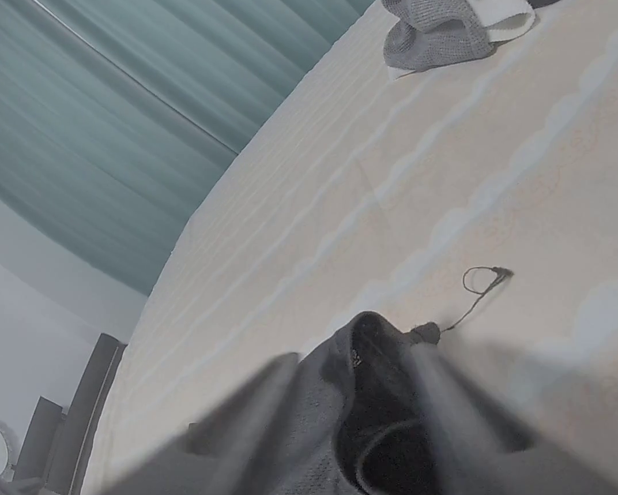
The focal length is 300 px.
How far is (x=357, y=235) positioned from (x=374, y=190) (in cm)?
3.8

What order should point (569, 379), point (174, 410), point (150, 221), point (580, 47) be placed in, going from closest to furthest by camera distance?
point (569, 379), point (580, 47), point (174, 410), point (150, 221)

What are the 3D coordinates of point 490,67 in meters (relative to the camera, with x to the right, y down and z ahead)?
(0.129, -0.126, 0.164)

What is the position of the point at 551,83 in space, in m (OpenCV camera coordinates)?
(0.131, -0.085, 0.114)

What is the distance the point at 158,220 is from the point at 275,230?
6.285 feet

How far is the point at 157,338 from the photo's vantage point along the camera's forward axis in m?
0.617

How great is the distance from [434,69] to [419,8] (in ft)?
0.192

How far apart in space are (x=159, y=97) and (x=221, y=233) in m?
1.297

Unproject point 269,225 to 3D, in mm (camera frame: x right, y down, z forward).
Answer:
(-49, -26, 374)

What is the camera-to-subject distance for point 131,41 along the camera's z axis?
1.208 metres

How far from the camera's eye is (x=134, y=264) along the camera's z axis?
2244 millimetres

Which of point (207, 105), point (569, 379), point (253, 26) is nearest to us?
point (569, 379)

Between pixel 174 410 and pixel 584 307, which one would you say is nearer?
pixel 584 307

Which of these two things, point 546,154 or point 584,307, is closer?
point 584,307

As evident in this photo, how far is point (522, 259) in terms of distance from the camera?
0.329ft

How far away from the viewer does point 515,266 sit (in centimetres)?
10.2

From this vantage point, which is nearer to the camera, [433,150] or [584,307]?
[584,307]

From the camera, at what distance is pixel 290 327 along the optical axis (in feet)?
0.709

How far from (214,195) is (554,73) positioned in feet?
3.805

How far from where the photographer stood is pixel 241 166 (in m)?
0.935

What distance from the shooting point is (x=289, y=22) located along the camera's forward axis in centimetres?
117.6

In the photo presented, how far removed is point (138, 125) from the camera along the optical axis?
1524 millimetres

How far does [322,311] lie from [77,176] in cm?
225.7
